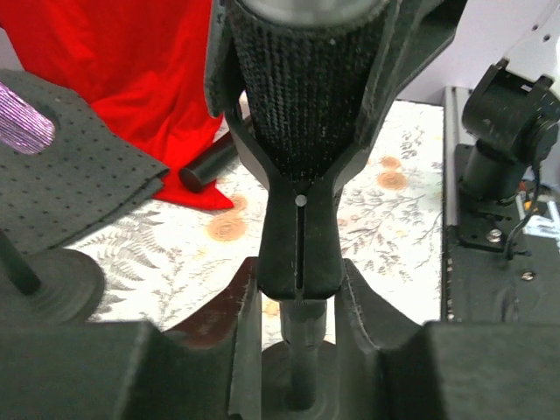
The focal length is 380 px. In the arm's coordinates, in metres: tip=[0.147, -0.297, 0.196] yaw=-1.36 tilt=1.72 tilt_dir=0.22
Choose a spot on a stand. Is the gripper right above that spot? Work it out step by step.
Stand: pixel (52, 292)
Spot straight below the gripper: (304, 261)
Offset right in the picture ≈ -0.230 m
Offset up in the picture ≈ 0.104 m (measured parallel to the ground, though from here the point appears below the landing spot)
Picture right, in the arm's axes = (cos(yaw), sin(yaw)) = (cos(-1.36), sin(-1.36)) = (0.209, -0.978)
Picture up, in the arm's axes = (-sin(yaw), cos(yaw)) = (0.978, 0.209)
Move = offset right × picture right + offset up × picture up = -0.230 × (0.209, -0.978) + 0.104 × (0.978, 0.209) = (0.054, 0.247) m
Goal = tip + move = (0.147, -0.297) + (0.054, 0.247) = (0.201, -0.050) m
Distance to move = √(0.054² + 0.247²) = 0.253 m
Lined up (within 0.02 m)? 0.253 ≥ 0.02, so no
